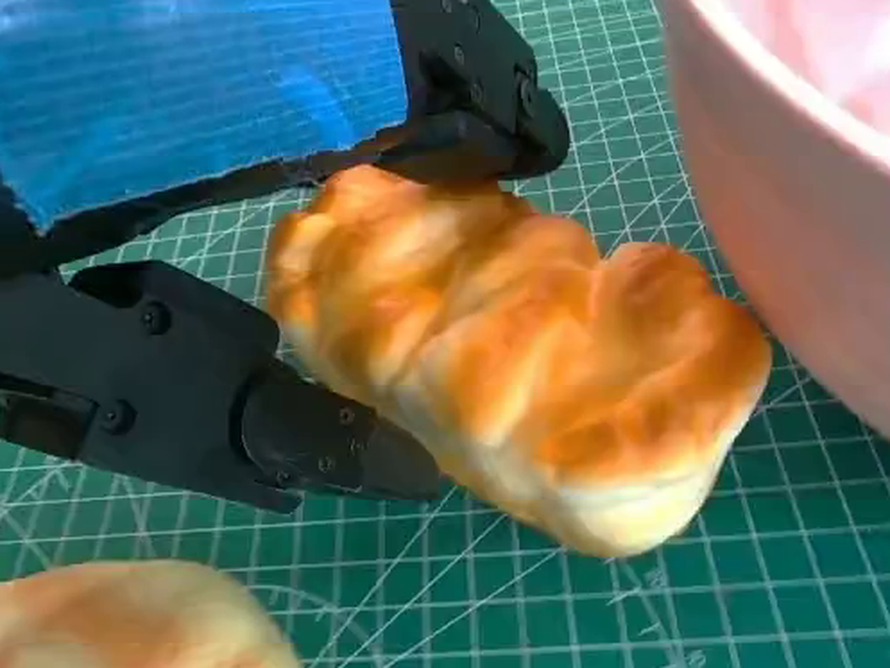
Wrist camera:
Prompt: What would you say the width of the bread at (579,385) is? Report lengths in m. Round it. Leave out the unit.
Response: 0.06

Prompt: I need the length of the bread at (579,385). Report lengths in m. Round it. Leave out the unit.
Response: 0.10

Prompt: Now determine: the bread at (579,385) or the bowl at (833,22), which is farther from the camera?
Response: bowl

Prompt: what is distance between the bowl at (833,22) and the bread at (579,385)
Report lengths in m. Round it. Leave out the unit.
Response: 0.13

